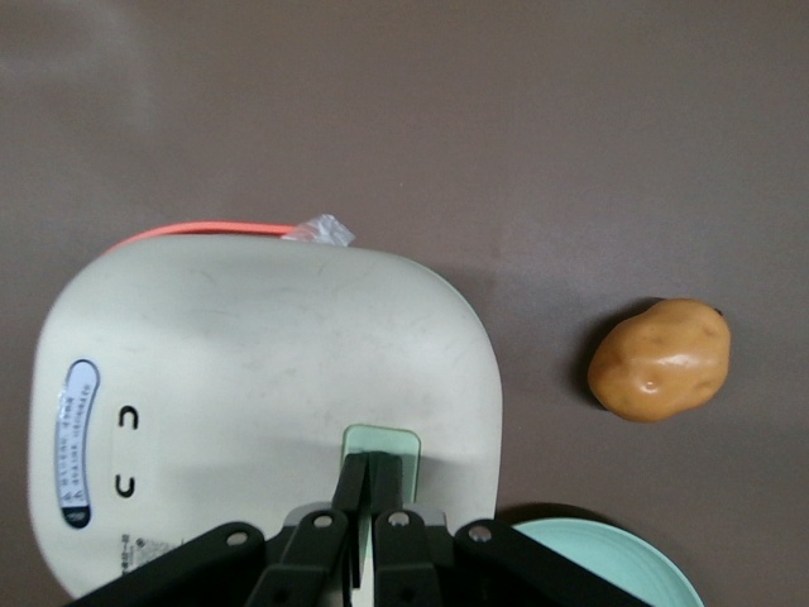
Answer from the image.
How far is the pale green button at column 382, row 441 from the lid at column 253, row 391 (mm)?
48mm
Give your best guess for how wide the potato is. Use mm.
88mm
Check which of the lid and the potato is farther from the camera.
The potato
